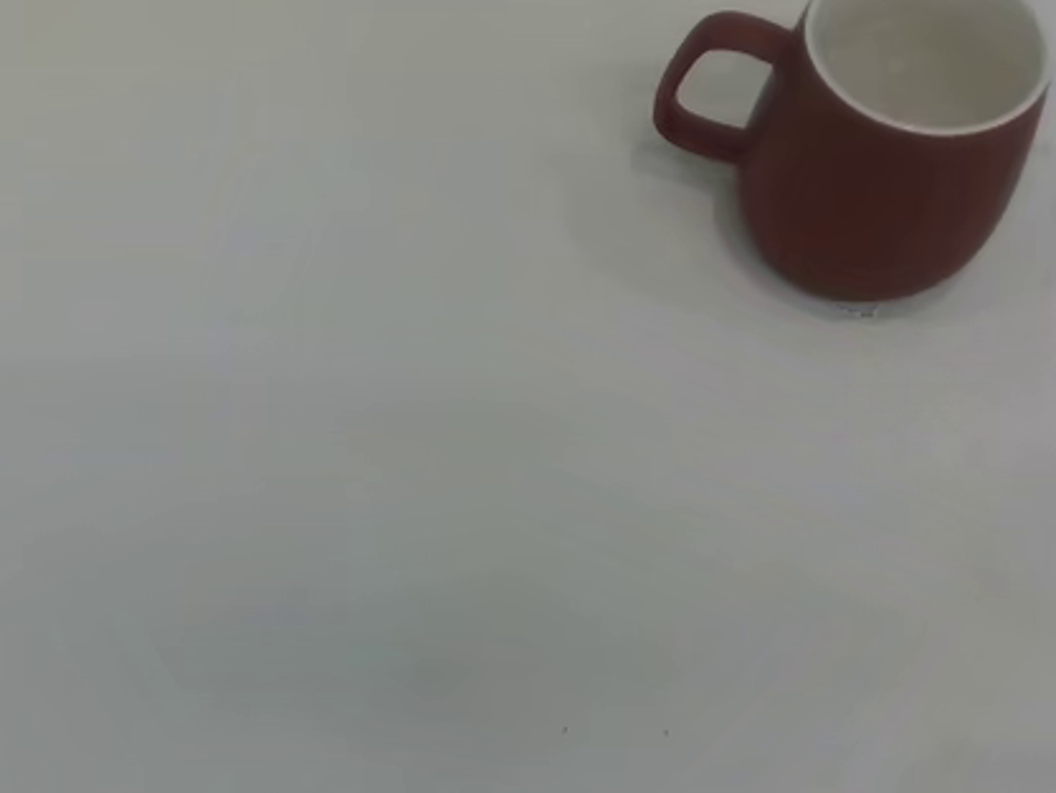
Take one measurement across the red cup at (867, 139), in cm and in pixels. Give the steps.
True span ≈ 13.0 cm
Edge pixels: (669, 139), (1031, 139)
Span in the image = 1031 - 669 = 362 px
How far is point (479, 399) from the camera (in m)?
0.558
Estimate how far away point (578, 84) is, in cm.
61.6
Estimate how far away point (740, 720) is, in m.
0.507
